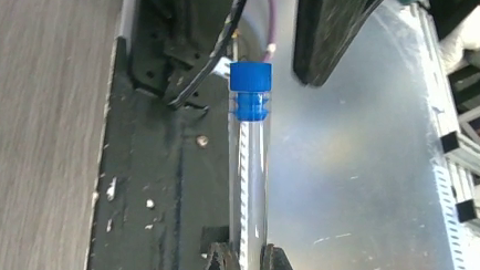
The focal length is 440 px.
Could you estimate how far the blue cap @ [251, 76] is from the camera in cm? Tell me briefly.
Its depth is about 12.6 centimeters.
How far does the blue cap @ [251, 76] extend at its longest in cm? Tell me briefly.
Estimated 1.2 centimeters.
